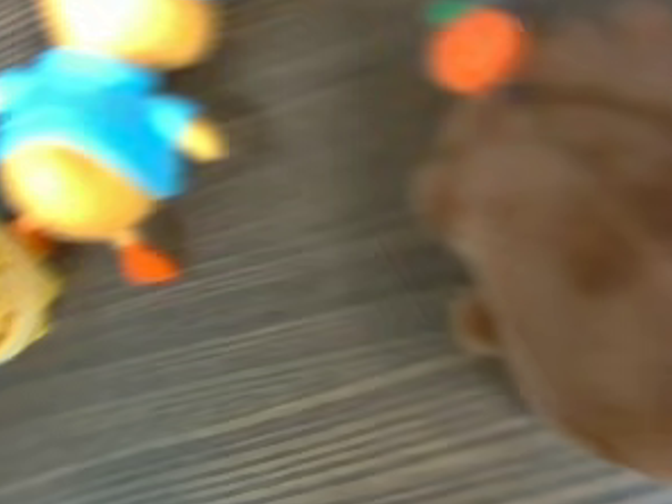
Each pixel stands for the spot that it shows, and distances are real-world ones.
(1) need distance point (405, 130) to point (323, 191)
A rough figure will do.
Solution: about 3 centimetres
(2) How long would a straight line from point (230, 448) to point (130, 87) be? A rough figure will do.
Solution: about 12 centimetres
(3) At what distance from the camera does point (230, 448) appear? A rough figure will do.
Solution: about 25 centimetres
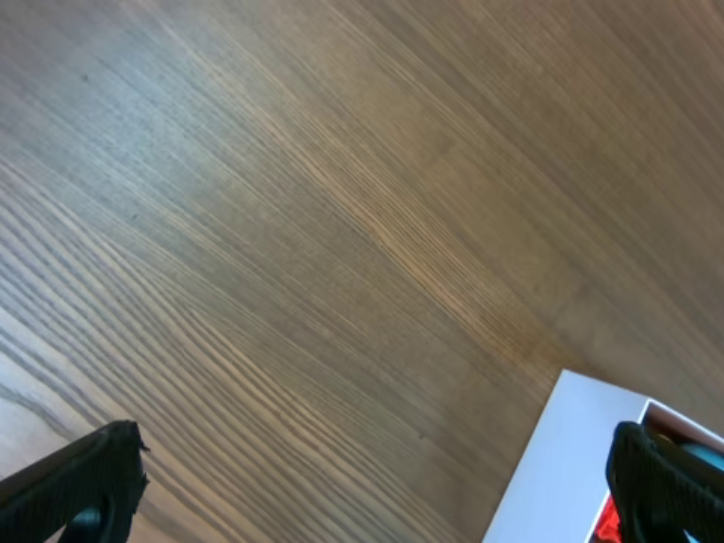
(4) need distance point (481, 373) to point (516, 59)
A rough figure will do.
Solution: about 25 centimetres
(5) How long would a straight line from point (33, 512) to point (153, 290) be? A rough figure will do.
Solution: about 28 centimetres
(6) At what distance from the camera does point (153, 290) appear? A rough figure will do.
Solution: about 33 centimetres
